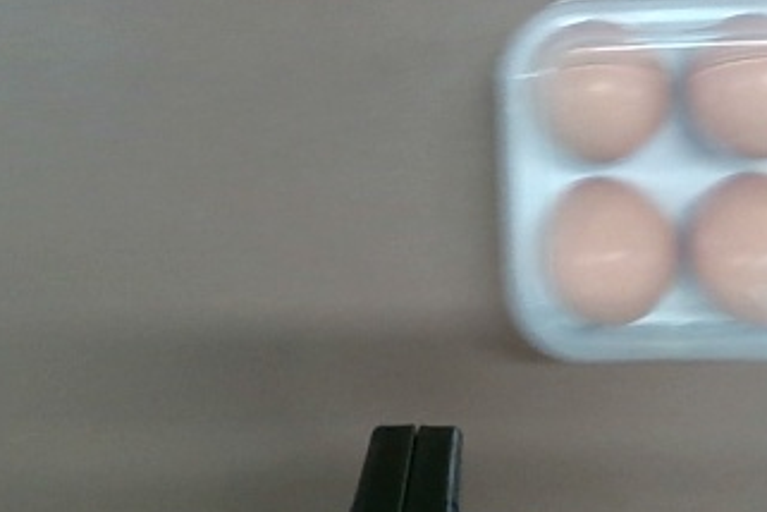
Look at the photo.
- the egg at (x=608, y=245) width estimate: 3.8 cm
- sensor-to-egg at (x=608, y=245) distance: 25.4 cm
